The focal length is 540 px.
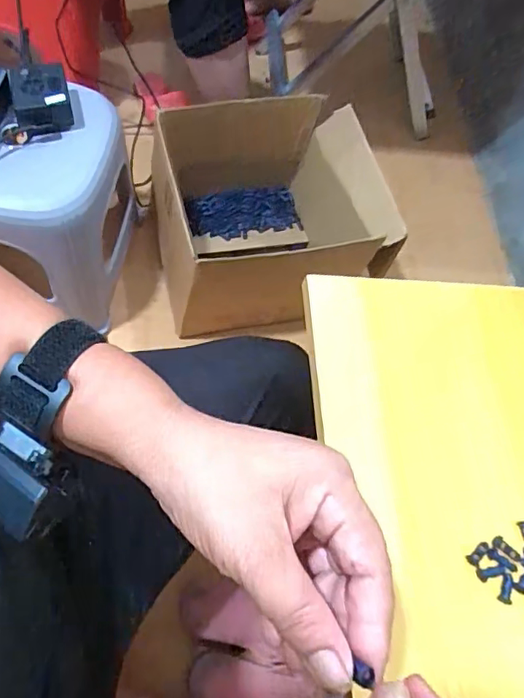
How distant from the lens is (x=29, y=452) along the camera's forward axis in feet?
0.85

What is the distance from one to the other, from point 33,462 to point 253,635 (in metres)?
0.60

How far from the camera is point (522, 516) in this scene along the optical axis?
385mm

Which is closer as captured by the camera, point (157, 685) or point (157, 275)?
point (157, 685)

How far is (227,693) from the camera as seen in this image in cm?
72.6

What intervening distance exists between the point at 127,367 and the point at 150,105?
3.176 ft

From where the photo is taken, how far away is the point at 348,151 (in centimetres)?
96.6

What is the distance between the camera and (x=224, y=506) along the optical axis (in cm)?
22.5

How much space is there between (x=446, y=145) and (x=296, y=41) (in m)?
0.46

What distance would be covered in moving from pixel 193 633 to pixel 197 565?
8.2 centimetres

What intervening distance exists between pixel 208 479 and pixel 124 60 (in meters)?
1.06

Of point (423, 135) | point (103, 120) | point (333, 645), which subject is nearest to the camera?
point (333, 645)

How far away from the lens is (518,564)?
0.37 meters

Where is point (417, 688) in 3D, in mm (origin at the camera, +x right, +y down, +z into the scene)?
(49, 116, 213)

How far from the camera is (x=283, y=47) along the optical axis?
4.435 feet

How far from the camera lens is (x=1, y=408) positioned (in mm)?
248

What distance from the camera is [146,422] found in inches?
9.57

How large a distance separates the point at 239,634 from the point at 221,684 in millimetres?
61

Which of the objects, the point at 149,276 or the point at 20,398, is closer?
the point at 20,398

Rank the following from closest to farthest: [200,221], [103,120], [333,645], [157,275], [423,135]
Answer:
[333,645], [103,120], [157,275], [200,221], [423,135]

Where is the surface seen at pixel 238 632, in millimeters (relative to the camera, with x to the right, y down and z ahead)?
(-44, 371, 760)

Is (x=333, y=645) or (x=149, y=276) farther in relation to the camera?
(x=149, y=276)

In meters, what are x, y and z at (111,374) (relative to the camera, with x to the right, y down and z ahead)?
(-0.075, 0.011, 0.252)
